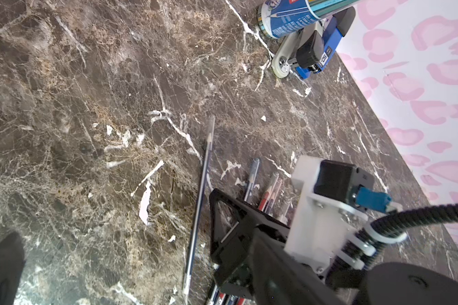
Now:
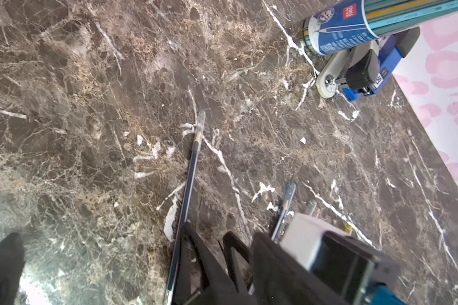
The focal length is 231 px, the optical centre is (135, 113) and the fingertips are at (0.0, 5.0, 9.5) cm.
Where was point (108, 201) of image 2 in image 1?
[82, 193]
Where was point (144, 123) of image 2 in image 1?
[112, 113]
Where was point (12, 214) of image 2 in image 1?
out of view
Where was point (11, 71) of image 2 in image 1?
out of view
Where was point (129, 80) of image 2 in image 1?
[94, 72]
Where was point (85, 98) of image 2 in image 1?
[51, 93]
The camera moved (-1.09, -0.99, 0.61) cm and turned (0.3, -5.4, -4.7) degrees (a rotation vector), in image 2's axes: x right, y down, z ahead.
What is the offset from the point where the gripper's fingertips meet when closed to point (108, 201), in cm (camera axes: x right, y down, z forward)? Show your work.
Match in image 1: (82, 193)
Lens distortion: small
Without the rotation = (82, 193) rotated by (-0.3, 5.4, 4.7) degrees = (98, 189)
Shift in y = 189 − 201 = -12 px
Pixels from centre = 189 − 113 = 76 px
Depth = (focal length × move down − pixels from centre × move ahead) / shift = (231 × (-0.99) − 76 × 0.61) / (-12) = (-228.69 − 46.36) / (-12) = -275.05 / (-12) = 22.9 cm
Right of the camera ≈ -2.6 cm
Down from the camera ≈ 8.2 cm
From the fingertips = (right, down, depth) − fingertips = (-2.6, 8.2, 22.9) − (0.0, 5.0, 9.5) = (-2.6, 3.2, 13.4) cm
If I closed now, would that point be between the fingertips? no
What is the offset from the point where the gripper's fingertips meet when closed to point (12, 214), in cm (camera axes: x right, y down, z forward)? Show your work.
Match in image 1: out of view, so can't triangulate
Depth by eye ≈ 20.7 cm
Right of the camera ≈ -10.9 cm
Down from the camera ≈ 8.5 cm
From the fingertips = (right, down, depth) − fingertips = (-10.9, 8.5, 20.7) − (0.0, 5.0, 9.5) = (-10.9, 3.5, 11.2) cm
If I closed now, would that point be between the fingertips? no
